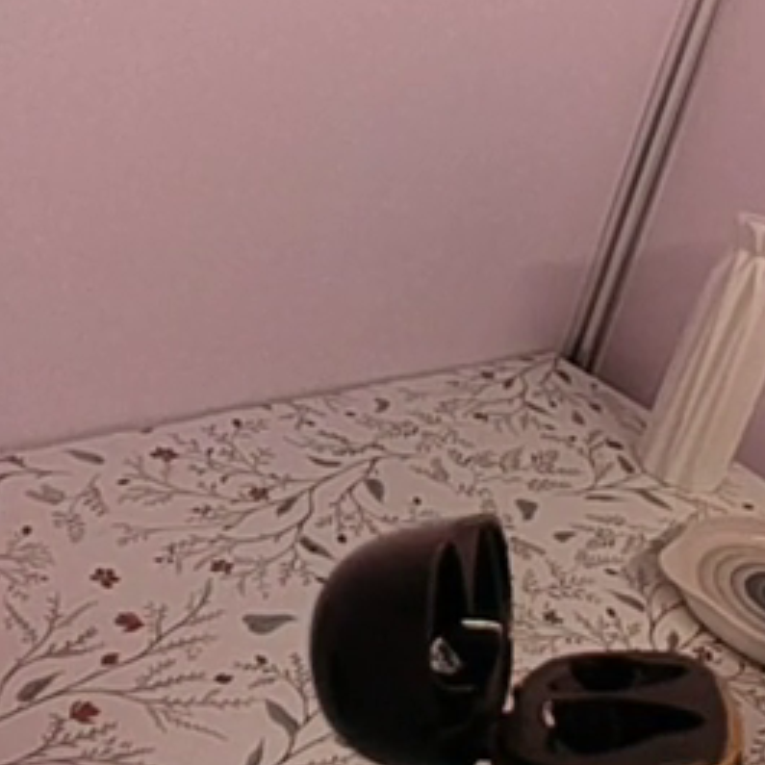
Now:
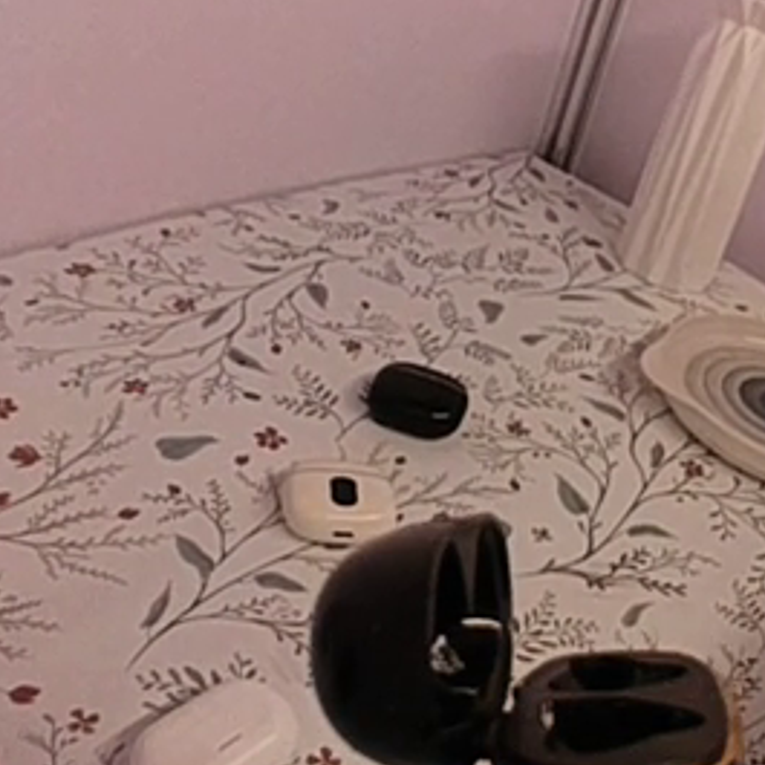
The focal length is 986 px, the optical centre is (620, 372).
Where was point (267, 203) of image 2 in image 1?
[325, 399]
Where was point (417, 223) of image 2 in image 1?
[458, 424]
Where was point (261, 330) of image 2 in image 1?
[327, 520]
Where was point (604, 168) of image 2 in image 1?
[625, 372]
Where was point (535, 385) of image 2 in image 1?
[566, 578]
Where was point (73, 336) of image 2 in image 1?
[163, 516]
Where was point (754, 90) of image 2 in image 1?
[764, 315]
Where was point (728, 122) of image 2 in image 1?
[740, 343]
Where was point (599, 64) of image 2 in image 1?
[622, 275]
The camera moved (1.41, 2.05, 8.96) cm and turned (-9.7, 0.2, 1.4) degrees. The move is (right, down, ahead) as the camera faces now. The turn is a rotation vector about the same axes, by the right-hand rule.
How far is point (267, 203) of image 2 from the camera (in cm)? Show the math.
Same point in image 1: (325, 399)
Lens distortion: too large to triangulate
Depth: about 69.6 cm
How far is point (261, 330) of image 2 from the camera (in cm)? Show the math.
Same point in image 1: (327, 520)
Lens distortion: too large to triangulate
Depth: about 55.8 cm
